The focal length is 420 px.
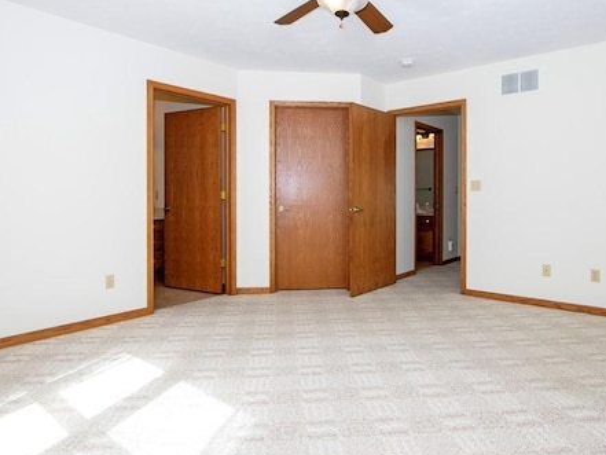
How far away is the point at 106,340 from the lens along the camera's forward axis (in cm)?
338

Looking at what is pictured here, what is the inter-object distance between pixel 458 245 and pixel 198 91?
16.3 ft

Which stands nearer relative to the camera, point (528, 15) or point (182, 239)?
point (528, 15)

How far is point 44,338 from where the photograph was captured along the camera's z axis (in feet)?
11.3

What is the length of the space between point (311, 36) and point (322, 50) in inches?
14.5

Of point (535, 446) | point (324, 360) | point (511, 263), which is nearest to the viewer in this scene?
point (535, 446)

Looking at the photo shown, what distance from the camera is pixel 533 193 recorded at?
4072 millimetres

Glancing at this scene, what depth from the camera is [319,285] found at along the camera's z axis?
4992 mm

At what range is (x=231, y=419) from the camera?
2.12 meters

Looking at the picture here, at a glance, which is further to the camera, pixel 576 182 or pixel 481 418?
pixel 576 182

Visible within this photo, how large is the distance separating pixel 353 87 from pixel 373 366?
3.19 m

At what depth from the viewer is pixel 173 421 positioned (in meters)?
2.13

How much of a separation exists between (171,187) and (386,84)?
9.59ft

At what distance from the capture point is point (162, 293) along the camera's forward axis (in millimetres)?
4997

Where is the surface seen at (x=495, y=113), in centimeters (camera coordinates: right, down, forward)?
(206, -122, 429)

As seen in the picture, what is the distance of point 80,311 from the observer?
12.0 feet

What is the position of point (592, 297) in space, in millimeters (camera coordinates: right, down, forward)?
(2690, 650, 3747)

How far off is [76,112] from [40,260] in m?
1.19

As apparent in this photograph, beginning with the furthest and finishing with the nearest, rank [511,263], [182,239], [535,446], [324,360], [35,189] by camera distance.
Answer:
[182,239]
[511,263]
[35,189]
[324,360]
[535,446]

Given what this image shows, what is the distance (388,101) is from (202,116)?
88.5 inches

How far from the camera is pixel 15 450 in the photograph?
1.96 metres

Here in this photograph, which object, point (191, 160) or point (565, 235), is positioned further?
point (191, 160)

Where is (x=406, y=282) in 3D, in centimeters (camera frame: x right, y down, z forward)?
(132, 69, 534)
